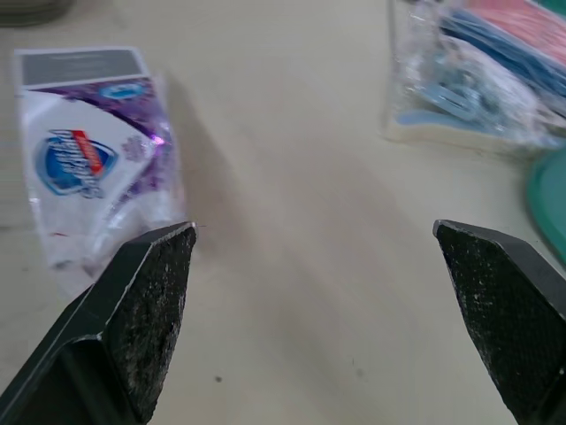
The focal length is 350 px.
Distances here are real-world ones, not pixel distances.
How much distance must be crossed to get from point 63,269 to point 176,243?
0.068 m

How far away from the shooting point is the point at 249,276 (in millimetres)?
172

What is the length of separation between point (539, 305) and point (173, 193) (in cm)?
13.1

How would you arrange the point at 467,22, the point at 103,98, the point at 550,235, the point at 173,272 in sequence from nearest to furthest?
the point at 173,272 → the point at 103,98 → the point at 550,235 → the point at 467,22

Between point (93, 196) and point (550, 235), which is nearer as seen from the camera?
point (93, 196)

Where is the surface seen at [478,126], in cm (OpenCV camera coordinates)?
(14.4, -6.4, 25.4)

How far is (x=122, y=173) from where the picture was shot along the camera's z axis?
143mm

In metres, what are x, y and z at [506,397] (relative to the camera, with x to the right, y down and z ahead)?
(0.046, 0.038, 0.070)

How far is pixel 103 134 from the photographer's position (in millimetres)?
150

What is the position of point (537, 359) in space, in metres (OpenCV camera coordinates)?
(0.046, 0.027, 0.062)

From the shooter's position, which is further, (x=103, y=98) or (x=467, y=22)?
(x=467, y=22)

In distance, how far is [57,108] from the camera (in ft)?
0.496

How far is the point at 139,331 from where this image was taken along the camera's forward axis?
0.065 metres

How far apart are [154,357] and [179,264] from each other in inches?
0.94

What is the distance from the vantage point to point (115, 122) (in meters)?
0.156

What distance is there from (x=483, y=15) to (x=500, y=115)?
0.120 meters

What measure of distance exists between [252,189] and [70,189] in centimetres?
9.3

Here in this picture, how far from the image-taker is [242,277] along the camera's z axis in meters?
0.171

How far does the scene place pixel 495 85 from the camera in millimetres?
262

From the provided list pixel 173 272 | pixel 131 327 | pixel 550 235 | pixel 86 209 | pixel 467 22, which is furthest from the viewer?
pixel 467 22

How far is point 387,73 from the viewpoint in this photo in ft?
1.011

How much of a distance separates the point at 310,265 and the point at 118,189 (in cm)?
10.0

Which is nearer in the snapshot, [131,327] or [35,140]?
[131,327]
